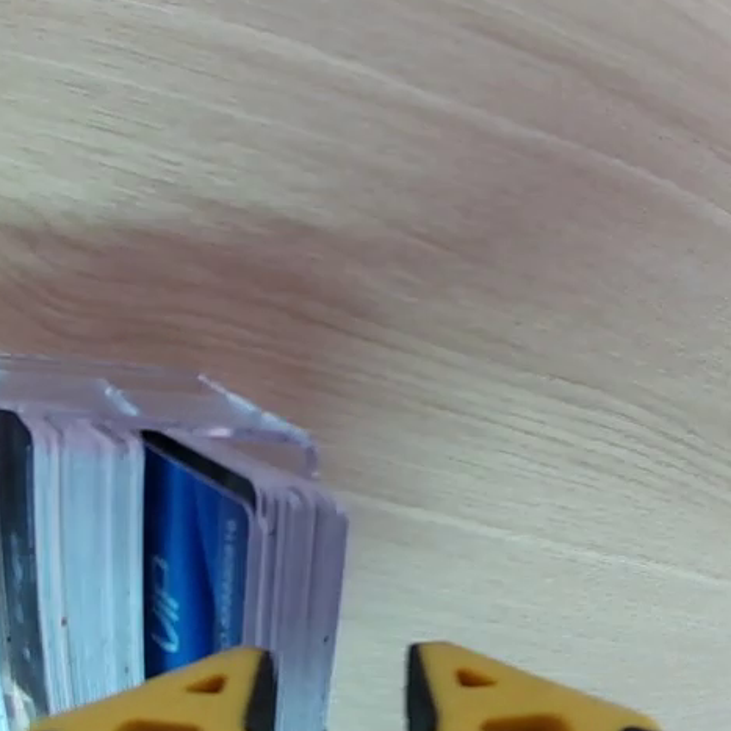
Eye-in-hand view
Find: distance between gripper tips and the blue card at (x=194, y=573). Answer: about 3.4 cm
